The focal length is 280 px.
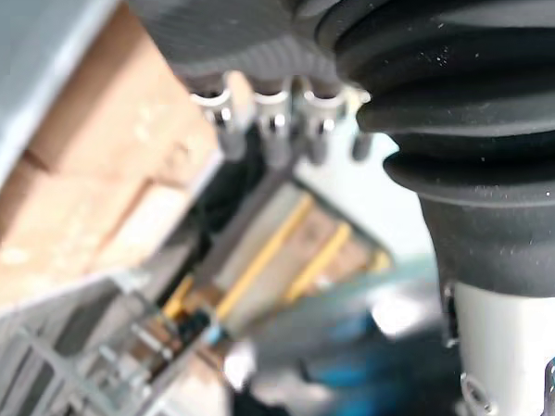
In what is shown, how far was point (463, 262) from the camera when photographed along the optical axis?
2.73 inches

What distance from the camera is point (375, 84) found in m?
0.066

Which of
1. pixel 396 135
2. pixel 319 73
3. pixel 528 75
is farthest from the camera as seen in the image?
pixel 319 73

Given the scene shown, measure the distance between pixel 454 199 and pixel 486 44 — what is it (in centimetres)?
2.8

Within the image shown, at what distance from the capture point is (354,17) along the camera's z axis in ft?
0.193

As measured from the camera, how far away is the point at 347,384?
0.190 metres

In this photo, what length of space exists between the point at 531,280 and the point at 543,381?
0.029 m

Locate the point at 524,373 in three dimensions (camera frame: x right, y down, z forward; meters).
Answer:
(0.062, 0.042, 0.066)

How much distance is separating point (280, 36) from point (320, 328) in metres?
0.176

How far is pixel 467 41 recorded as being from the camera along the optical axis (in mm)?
47

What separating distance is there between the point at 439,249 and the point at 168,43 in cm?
10.2

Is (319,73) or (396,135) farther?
(319,73)

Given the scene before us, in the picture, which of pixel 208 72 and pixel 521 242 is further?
pixel 208 72

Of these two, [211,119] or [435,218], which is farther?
[211,119]

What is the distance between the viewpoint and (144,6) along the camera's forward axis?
7.8 centimetres

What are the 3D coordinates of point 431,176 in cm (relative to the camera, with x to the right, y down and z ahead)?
(3.4, -0.7, 6.1)

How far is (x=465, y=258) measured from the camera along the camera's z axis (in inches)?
2.69

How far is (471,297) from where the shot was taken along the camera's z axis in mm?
71

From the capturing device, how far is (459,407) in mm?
172

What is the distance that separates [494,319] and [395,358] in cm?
14.5

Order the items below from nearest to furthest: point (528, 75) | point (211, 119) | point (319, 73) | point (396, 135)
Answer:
point (528, 75), point (396, 135), point (319, 73), point (211, 119)

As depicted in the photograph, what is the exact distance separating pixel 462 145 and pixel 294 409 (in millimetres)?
209

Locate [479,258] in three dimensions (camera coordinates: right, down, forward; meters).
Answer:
(0.049, 0.012, 0.065)
